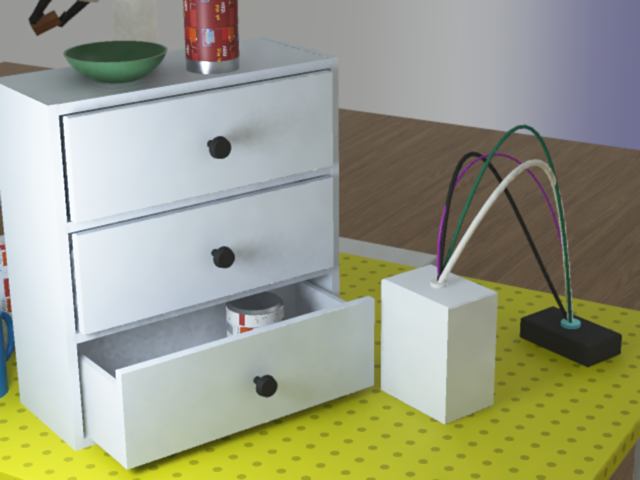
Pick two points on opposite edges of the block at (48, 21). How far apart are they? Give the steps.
Real span ≈ 5.1 cm
Edge pixels: (33, 29), (57, 17)
Span in pixels = √((57 − 33)² + (29 − 17)²) = 27 px
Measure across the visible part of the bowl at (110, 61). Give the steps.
Real span ≈ 10.8 cm
Edge pixels: (67, 61), (161, 61)
Span in pixels = 161 − 67 = 94 px
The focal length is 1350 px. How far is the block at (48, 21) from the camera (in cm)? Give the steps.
Depth = focal length × real span / span in pixels = 1350 × 5.1 / 27 = 255.0 cm
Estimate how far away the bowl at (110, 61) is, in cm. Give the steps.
Depth = focal length × real span / span in pixels = 1350 × 10.8 / 94 = 155.1 cm
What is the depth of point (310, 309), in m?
1.821
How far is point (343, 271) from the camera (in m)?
2.167
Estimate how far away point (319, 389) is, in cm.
169.8
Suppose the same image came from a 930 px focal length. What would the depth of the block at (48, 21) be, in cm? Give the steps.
Depth = focal length × real span / span in pixels = 930 × 5.1 / 27 = 175.7 cm
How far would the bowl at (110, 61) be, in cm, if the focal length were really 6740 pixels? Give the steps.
Depth = focal length × real span / span in pixels = 6740 × 10.8 / 94 = 774.4 cm
